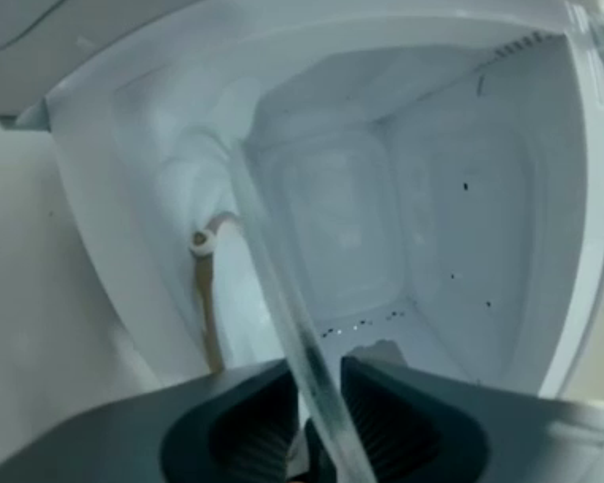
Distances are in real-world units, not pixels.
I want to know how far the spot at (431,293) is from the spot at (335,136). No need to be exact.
Approx. 23 centimetres.
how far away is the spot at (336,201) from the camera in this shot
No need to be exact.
Approx. 30 centimetres.
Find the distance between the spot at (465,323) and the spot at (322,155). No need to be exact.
Approx. 25 centimetres.
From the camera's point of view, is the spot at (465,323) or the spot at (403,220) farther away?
The spot at (403,220).
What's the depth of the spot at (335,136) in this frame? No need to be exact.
Approx. 26 centimetres.
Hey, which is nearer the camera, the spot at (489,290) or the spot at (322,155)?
The spot at (489,290).
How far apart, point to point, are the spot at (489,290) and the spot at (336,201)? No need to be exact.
Approx. 20 centimetres.
